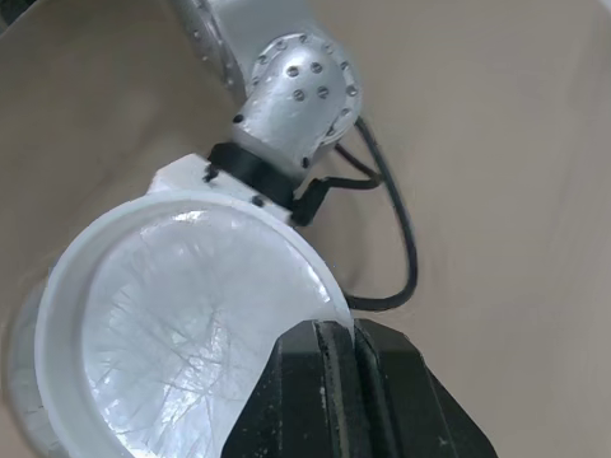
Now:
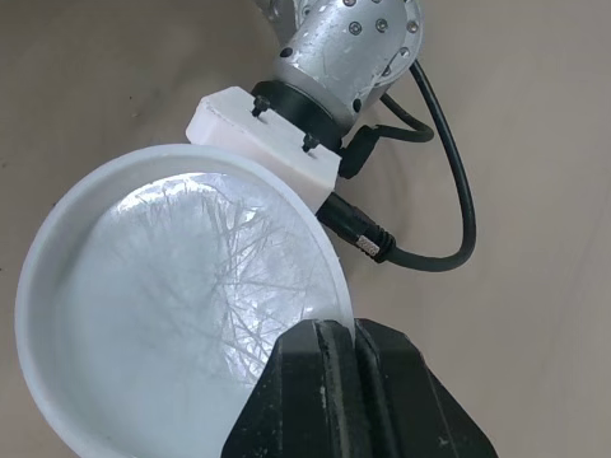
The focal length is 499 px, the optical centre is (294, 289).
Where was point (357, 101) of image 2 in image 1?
[304, 159]
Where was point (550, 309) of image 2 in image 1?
[504, 335]
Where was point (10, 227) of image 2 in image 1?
out of view
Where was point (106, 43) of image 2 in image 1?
[73, 113]
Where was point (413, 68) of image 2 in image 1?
[357, 124]
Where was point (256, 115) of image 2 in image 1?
[208, 181]
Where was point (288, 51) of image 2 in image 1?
[239, 117]
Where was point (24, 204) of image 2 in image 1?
out of view
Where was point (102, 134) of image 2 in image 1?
[71, 195]
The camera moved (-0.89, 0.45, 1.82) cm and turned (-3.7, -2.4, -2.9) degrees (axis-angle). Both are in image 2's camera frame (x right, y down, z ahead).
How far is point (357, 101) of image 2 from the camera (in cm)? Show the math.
Same point in image 1: (304, 159)
Lens distortion: small
With the camera's turn undone = (304, 159) rotated by (3.7, 2.4, 2.9) degrees = (333, 125)
Disparity in x = 333 - 357 = -24 px
Pixels from centre = 333 - 294 = 39 px
Depth = (focal length × move right - pixels from centre × move ahead) / disparity = (499 × (-0.89) - 39 × 1.82) / (-24) = (-444.11 - 70.98) / (-24) = -515.09 / (-24) = 21.5 cm
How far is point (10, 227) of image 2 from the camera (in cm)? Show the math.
Same point in image 1: out of view, so can't triangulate
Estimated depth ≈ 21.8 cm
